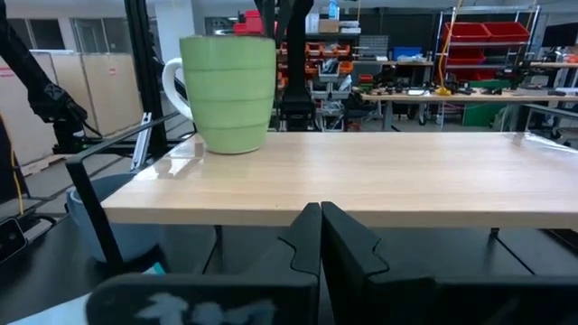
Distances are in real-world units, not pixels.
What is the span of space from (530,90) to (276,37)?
10.369ft

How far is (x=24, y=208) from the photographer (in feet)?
7.360

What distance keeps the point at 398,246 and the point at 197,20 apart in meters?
4.483

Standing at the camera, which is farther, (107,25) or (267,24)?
(107,25)

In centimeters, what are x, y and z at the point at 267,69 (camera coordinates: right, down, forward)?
(-2.1, -8.9, 27.3)

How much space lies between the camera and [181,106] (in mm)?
319

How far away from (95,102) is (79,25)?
1203 mm

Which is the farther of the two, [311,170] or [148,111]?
[148,111]

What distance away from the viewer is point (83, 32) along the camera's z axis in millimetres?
3644

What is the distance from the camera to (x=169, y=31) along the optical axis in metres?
4.126

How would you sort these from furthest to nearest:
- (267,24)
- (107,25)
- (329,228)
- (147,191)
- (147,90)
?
(107,25), (147,90), (267,24), (147,191), (329,228)

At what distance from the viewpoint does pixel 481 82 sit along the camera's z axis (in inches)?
105.80

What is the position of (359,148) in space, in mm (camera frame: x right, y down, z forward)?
(73, -16, 305)

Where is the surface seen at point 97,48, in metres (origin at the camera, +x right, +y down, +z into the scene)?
(-2.436, -1.470, 3.682)

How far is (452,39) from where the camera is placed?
11.371ft

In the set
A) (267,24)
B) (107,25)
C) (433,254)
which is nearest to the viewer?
(267,24)

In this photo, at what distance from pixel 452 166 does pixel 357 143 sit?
4.00 inches

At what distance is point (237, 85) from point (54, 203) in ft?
8.958

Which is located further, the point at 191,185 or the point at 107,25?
the point at 107,25

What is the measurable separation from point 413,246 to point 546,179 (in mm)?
203

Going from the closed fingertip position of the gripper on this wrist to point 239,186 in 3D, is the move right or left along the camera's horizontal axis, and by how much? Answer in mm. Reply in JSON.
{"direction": "left", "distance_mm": 49}

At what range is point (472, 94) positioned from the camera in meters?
2.380

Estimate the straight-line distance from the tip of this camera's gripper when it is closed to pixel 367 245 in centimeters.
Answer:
3.9

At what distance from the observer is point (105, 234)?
20.1cm

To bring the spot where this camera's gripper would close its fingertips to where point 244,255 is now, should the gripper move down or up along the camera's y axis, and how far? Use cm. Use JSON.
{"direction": "down", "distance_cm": 10.3}

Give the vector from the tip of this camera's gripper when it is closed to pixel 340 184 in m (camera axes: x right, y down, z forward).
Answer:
(0.028, -0.003, 0.115)

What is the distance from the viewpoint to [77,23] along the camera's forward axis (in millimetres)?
3605
